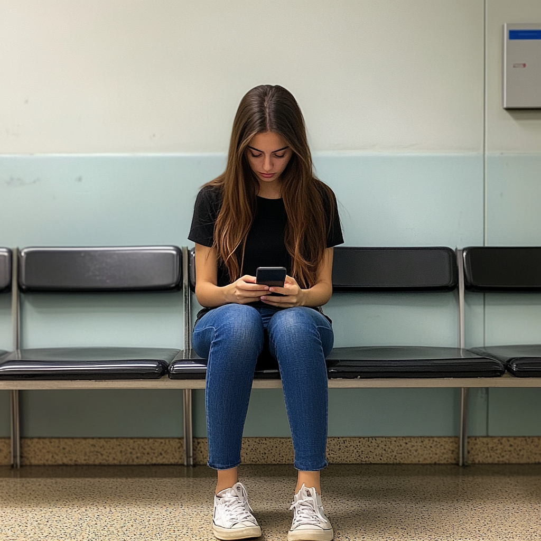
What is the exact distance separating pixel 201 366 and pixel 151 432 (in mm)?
844

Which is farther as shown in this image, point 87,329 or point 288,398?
point 87,329

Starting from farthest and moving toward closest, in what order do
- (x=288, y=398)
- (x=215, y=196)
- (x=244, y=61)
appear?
(x=244, y=61) > (x=215, y=196) > (x=288, y=398)

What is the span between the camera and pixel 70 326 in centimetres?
240

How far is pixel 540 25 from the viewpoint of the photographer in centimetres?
237

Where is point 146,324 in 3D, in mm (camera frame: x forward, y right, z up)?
(2410, -514, -223)

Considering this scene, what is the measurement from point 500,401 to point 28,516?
183cm

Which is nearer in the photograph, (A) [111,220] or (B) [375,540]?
(B) [375,540]

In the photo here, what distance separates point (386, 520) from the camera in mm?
1761

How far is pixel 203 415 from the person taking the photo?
2.43 meters

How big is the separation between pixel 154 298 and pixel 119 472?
0.70 m

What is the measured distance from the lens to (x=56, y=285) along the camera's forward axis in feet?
7.44

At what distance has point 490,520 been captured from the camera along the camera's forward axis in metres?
1.77

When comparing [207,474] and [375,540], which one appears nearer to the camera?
[375,540]

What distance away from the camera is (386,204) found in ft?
7.94

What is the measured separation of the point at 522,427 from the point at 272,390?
1055mm

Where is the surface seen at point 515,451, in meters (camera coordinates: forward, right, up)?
(2.41, 1.02, -0.75)

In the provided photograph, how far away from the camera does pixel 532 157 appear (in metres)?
2.40

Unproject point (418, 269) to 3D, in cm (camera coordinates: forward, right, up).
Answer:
(229, 58, 0)

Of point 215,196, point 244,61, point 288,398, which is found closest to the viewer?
point 288,398

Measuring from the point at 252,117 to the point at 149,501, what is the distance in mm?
1305

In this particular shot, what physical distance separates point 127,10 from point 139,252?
3.29 feet

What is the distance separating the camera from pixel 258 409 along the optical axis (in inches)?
95.8
